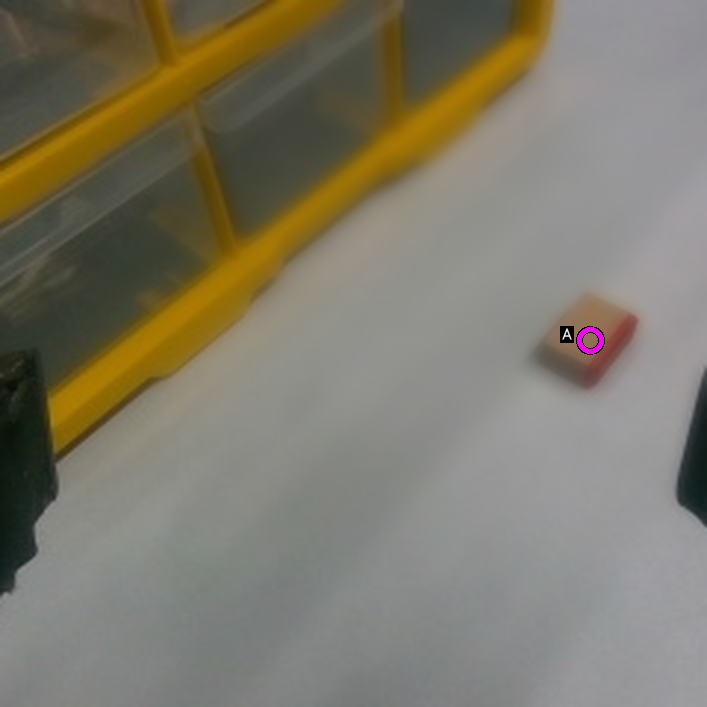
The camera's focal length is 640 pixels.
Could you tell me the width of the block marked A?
2.8 cm
